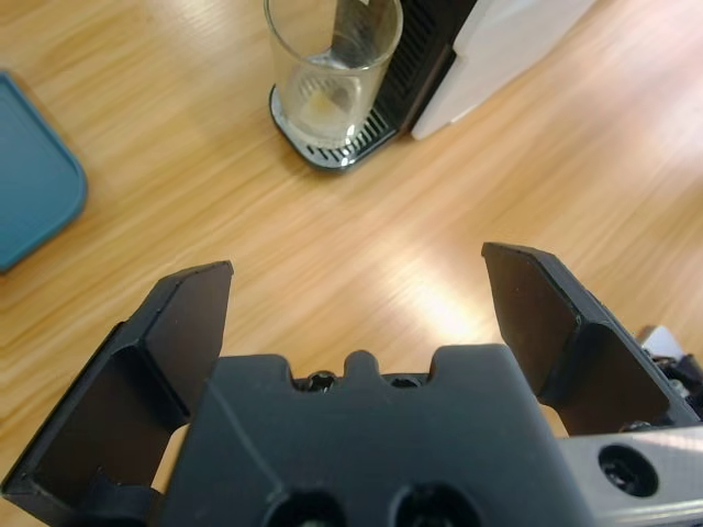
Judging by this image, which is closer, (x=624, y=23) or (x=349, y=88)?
(x=349, y=88)

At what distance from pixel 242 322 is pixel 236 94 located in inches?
7.01

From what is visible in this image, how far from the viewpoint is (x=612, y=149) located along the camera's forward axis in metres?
0.32

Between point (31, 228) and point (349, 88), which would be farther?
point (31, 228)

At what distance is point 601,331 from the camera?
0.07 metres

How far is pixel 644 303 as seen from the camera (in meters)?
0.31

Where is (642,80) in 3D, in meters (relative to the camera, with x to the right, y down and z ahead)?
(0.306, -0.221, 0.341)

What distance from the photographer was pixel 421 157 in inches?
11.08

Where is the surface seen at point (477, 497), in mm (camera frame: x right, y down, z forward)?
(15, 27, 41)

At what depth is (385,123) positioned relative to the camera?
250 mm

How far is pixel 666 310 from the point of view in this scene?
0.32 meters

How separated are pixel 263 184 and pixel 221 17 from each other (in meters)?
0.14

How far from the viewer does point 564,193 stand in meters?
0.31

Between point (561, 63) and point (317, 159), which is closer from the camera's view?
point (317, 159)

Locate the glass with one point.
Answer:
(333, 59)

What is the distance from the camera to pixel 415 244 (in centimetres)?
27.2

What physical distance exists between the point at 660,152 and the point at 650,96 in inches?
2.54

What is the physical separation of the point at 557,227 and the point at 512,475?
31.5 centimetres
